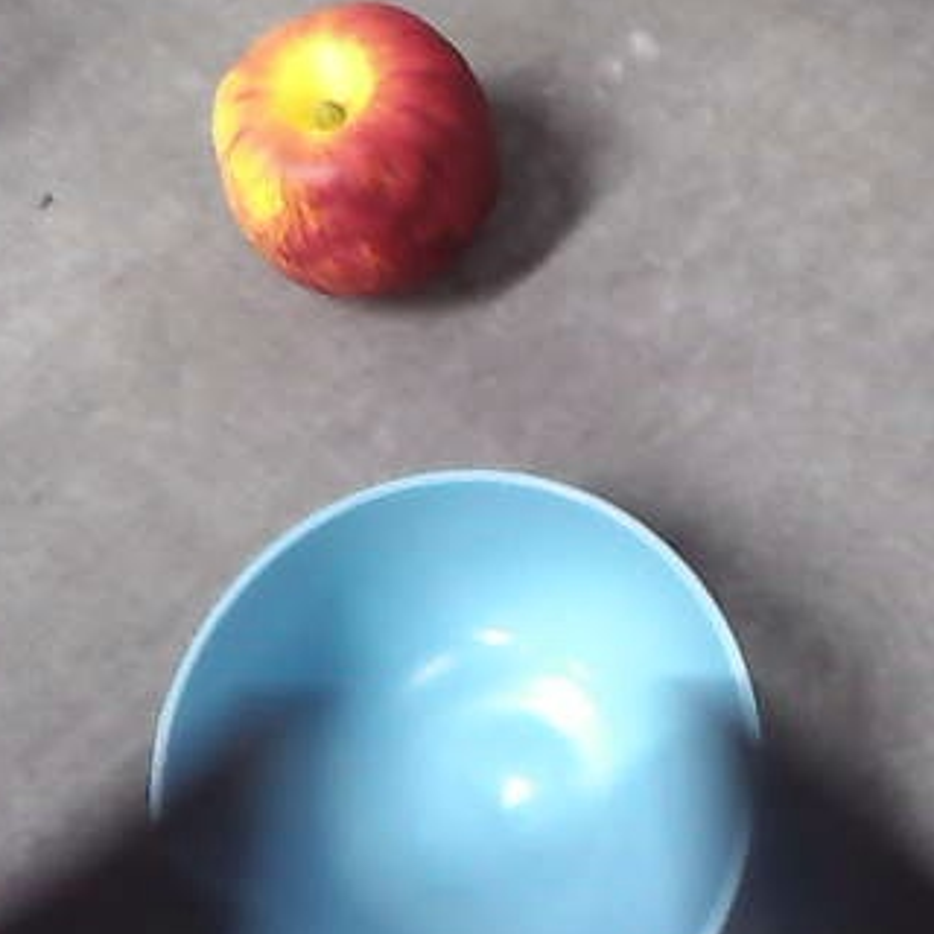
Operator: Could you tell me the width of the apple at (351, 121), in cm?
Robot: Around 7.0 centimetres across.
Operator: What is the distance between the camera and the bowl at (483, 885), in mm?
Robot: I'd estimate 283 millimetres.
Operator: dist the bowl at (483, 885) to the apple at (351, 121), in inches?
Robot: About 7.1 inches.
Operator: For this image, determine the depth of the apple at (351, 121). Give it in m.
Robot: Roughly 0.324 metres from the viewpoint.
